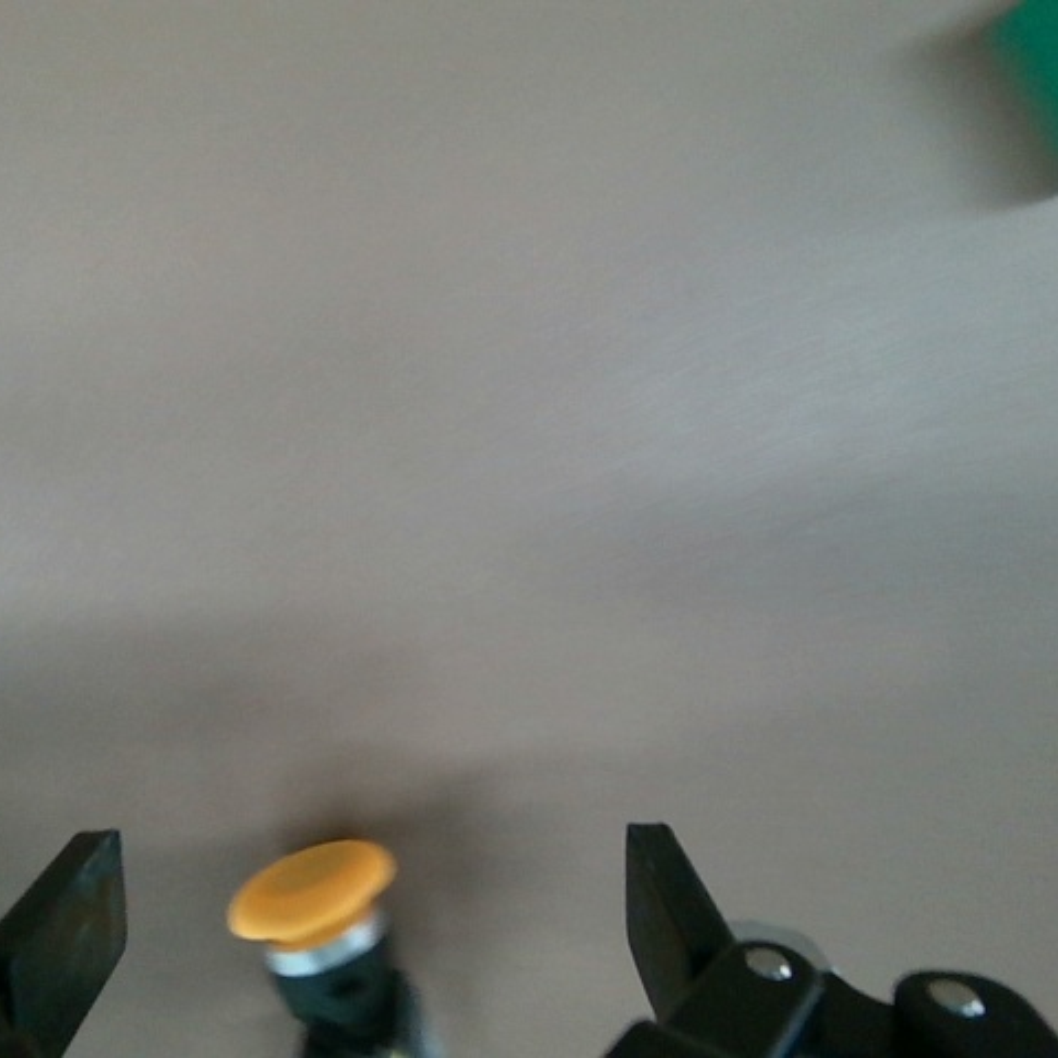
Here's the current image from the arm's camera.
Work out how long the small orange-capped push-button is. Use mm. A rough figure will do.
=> 40
